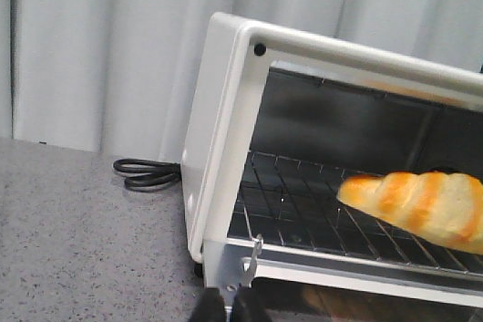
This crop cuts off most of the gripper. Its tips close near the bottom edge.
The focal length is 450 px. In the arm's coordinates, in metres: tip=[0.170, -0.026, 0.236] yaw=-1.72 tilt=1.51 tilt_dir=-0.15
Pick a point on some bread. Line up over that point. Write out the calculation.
Bread: pixel (447, 210)
Going straight down, the gripper lands: below the image
Gap right in the image ≈ 0.169 m
Gap up in the image ≈ 0.206 m
Image right, in the arm's axes = (cos(yaw), sin(yaw)) = (cos(-1.72), sin(-1.72)) = (-0.149, -0.989)
Image up, in the arm's axes = (-sin(yaw), cos(yaw)) = (0.989, -0.149)
Move = gap right × image right + gap up × image up = 0.169 × (-0.149, -0.989) + 0.206 × (0.989, -0.149) = (0.179, -0.198) m
Target = tip + move = (0.170, -0.026) + (0.179, -0.198) = (0.349, -0.224) m
Length of the move = √(0.179² + (-0.198)²) = 0.267 m
Lined up to begin with (within 0.02 m)? 0.267 ≥ 0.02, so no
